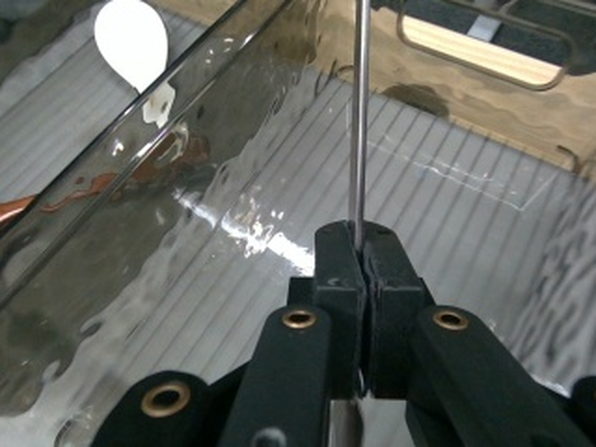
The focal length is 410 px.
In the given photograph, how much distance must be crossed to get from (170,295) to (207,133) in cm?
8.0

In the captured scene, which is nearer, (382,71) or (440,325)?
(440,325)

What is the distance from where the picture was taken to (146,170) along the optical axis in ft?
0.52

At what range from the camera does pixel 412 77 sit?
232 mm

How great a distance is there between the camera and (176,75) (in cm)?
16.0

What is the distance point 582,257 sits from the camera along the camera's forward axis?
142 millimetres

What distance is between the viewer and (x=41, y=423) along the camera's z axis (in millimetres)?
175

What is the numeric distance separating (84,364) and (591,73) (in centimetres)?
26.2

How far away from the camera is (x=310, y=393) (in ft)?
0.17

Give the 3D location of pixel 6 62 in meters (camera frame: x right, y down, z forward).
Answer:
(-0.180, -0.099, 0.254)

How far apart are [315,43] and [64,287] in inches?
6.55

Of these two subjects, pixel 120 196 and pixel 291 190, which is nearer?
pixel 120 196

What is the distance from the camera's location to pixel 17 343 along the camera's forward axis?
5.60 inches

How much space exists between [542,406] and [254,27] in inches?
6.80

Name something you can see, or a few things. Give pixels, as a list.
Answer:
- thin metal utensil (362, 112)

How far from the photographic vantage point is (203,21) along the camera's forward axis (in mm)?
282

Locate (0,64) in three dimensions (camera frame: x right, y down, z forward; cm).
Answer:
(-18.1, -9.7, 25.1)
